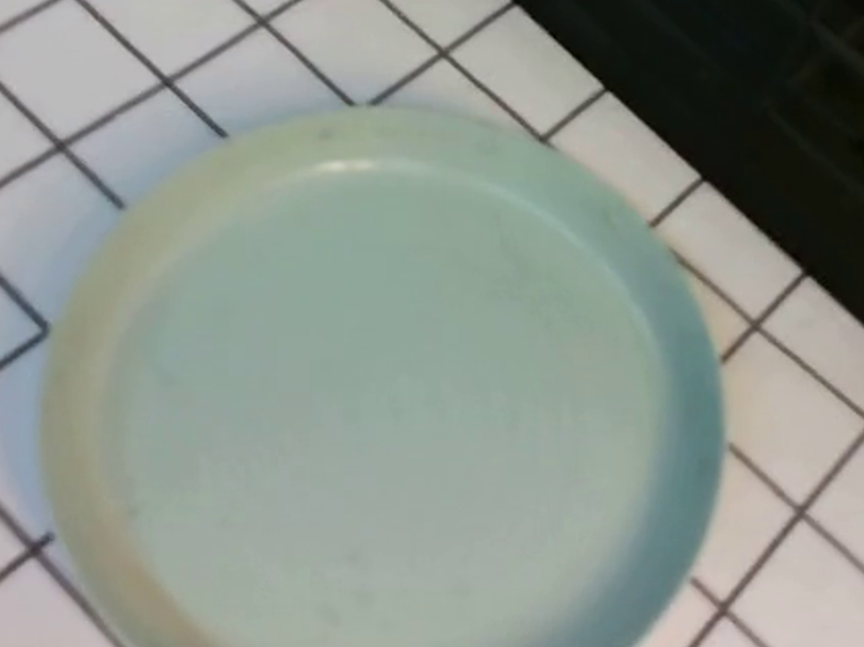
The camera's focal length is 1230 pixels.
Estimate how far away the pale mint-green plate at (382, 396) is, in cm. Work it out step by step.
Actual span: about 19.4 cm
Edges: (43, 413), (720, 413)
Span in the image = 720 - 43 = 677 px
Depth = focal length * actual span / span in the image = 1230 * 19.4 / 677 = 35.2 cm
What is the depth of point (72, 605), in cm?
32.1
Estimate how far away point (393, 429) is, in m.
0.363
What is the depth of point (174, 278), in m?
0.370
